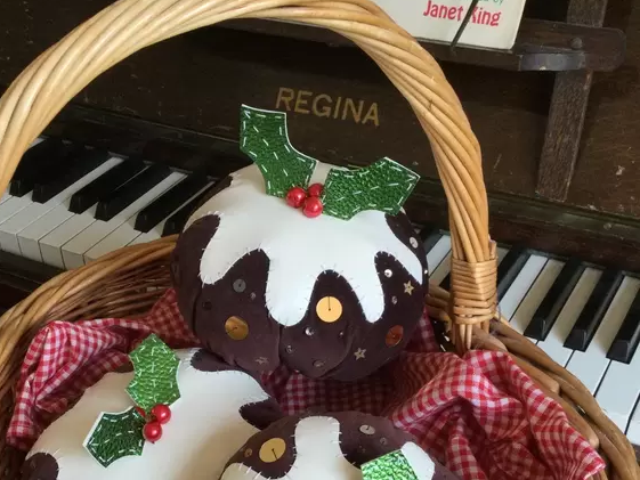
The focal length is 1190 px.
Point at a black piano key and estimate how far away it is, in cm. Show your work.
Pixel: (555, 300)
Opposite edges: (532, 338), (578, 260)
Size in the image = √((578 − 532)² + (338 − 260)²) = 91 px
Actual size ≈ 7.0 cm
Distance from the camera = focal length × actual size / size in the image = 1190 × 7.0 / 91 = 91.5 cm
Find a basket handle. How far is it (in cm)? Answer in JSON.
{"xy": [65, 83], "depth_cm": 60.9}
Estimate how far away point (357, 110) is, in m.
0.987
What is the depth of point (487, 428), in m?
0.803
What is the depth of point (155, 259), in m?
0.929
